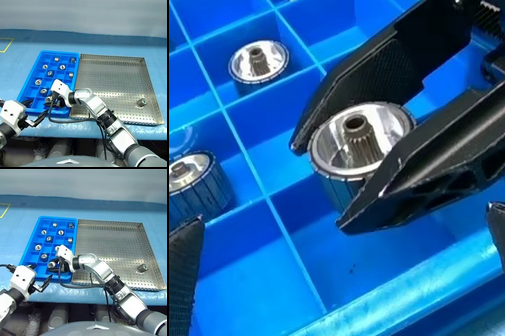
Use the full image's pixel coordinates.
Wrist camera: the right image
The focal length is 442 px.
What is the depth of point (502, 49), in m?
0.15
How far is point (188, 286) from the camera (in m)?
0.09
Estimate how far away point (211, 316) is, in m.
0.20
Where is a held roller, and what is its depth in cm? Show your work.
Pixel: (362, 147)
Edges: (322, 179), (387, 103)
Apparent size = √((387 - 322)² + (179 - 103)²) = 100 px
True size ≈ 3.7 cm
Depth = focal length · true size / apparent size = 442 · 3.7 / 100 = 16.4 cm
